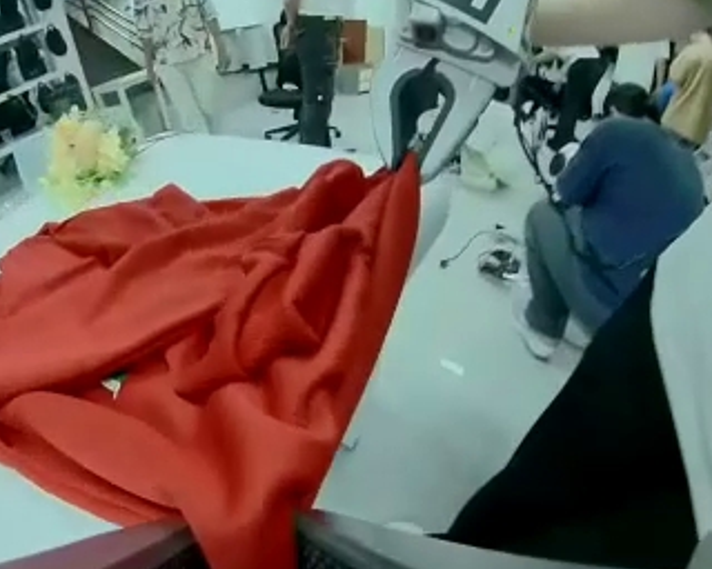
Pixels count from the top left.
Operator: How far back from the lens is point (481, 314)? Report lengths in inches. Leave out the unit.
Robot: 57.3
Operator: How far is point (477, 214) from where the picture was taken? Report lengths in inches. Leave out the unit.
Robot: 81.8
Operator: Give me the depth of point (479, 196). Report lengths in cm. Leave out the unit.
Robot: 227.2
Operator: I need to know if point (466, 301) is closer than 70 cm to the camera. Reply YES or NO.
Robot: NO
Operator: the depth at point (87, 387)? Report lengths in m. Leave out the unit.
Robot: 0.154
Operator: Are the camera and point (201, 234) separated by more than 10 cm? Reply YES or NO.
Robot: YES
